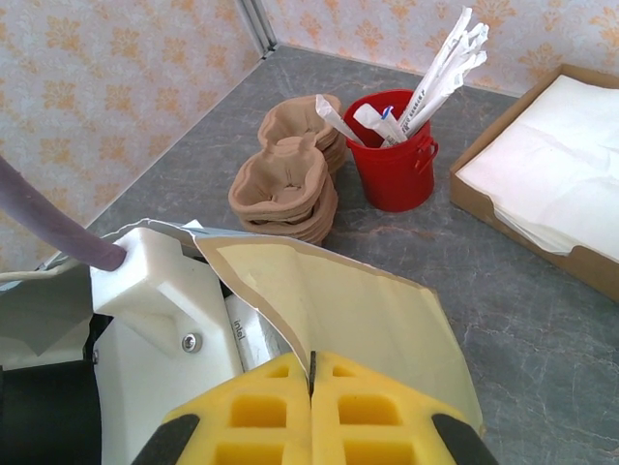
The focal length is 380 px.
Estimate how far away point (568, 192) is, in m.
0.376
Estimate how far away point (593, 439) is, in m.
0.303
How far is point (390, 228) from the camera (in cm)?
47.0
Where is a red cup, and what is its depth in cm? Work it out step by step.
Pixel: (397, 173)
Edge pixels: (356, 164), (431, 137)
Size in pixels = √((431 - 356)² + (164 - 137)²) = 80 px
Real size ≈ 8.5 cm
Depth = focal length · real size / size in pixels = 380 · 8.5 / 80 = 40.4 cm
